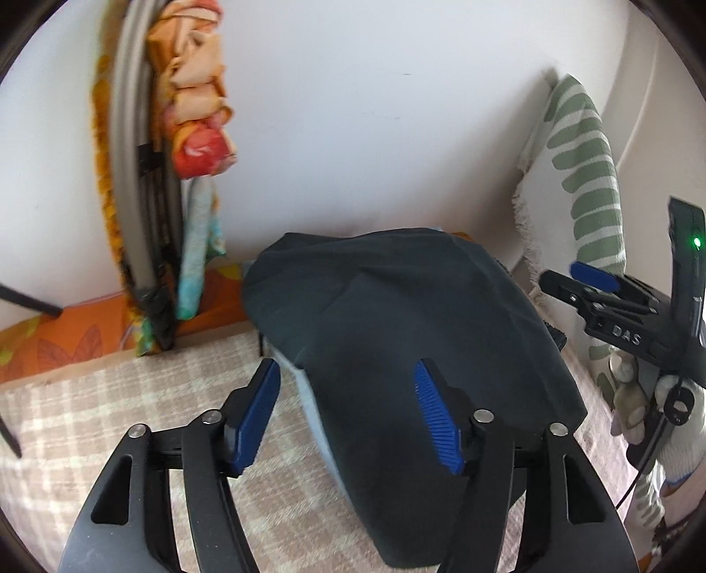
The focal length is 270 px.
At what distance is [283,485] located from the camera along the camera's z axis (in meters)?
0.16

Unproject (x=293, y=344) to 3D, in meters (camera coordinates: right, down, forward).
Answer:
(-0.033, 0.030, 0.164)

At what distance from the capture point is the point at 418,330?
0.637 ft

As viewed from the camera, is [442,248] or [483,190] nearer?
[442,248]

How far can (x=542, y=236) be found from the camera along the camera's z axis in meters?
0.38

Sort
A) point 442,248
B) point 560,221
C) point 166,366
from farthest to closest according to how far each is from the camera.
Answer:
point 560,221, point 442,248, point 166,366

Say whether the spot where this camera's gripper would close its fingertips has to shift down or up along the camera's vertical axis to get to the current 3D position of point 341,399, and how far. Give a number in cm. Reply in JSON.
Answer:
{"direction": "down", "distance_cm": 2.5}

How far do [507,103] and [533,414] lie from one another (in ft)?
1.36

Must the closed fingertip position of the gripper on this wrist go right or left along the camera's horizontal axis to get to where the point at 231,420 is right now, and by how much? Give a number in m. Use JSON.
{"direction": "left", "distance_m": 0.036}

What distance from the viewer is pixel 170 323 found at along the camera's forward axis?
182 millimetres

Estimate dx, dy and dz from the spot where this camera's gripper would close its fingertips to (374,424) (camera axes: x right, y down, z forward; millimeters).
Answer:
(15, 39, 12)

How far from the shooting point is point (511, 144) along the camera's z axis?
365 millimetres

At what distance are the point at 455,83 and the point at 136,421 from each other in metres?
0.46

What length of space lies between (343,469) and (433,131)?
34.6 centimetres

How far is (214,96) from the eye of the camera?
108 millimetres

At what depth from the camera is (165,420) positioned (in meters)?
0.16

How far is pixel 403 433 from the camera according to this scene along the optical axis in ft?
0.47

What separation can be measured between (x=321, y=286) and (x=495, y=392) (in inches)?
5.99

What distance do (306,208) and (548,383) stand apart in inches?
11.27

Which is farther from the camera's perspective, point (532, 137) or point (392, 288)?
point (532, 137)

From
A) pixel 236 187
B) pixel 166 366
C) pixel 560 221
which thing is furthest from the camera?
pixel 560 221

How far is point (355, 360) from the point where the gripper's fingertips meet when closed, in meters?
0.03

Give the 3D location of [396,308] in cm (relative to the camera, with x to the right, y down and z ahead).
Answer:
(3.7, 1.0, 20.3)

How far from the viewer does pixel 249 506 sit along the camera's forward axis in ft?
0.46

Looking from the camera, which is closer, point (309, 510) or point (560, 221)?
point (309, 510)

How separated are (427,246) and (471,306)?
3.05 inches

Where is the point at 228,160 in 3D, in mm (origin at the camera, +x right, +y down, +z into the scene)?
(-76, -85, 146)
